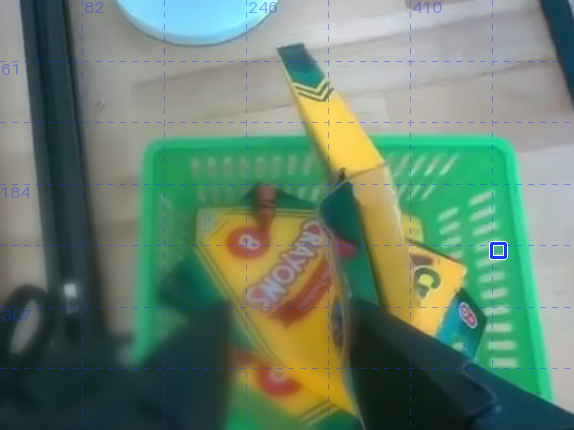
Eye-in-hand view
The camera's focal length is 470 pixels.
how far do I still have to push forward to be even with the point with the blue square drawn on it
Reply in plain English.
Along where the gripper points, the separation between its tips and the point with the blue square drawn on it is 9.0 centimeters.
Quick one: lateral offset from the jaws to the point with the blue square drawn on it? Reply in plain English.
In the left-right direction, the point with the blue square drawn on it is displaced from the claw by 9.7 centimeters right.
